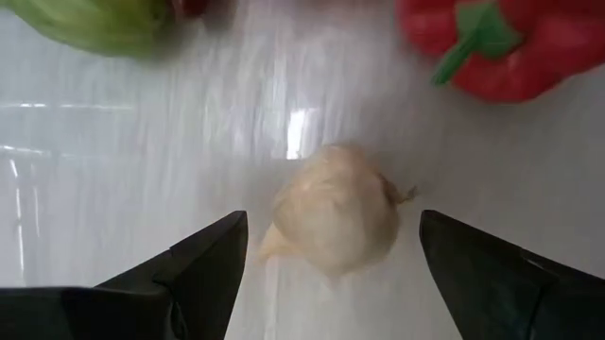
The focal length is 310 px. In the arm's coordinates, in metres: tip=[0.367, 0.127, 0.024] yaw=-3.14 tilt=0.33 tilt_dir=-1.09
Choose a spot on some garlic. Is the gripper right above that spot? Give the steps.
Garlic: pixel (333, 205)
Going straight down, the gripper lands at: (333, 226)
Error right in the picture ≈ -0.001 m
Error up in the picture ≈ 0.008 m
Picture right, in the arm's axes = (cos(yaw), sin(yaw)) = (cos(-3.14), sin(-3.14)) = (-1.000, -0.002)
Picture up, in the arm's axes = (-sin(yaw), cos(yaw)) = (0.002, -1.000)
Move = error right * picture right + error up * picture up = -0.001 * (-1.000, -0.002) + 0.008 * (0.002, -1.000) = (0.001, -0.008) m
Goal = tip + move = (0.367, 0.127) + (0.001, -0.008) = (0.368, 0.119) m
Distance to move = sqrt(0.001^2 + (-0.008)^2) = 0.008 m
Lined up (within 0.02 m)? 0.008 < 0.02, so yes
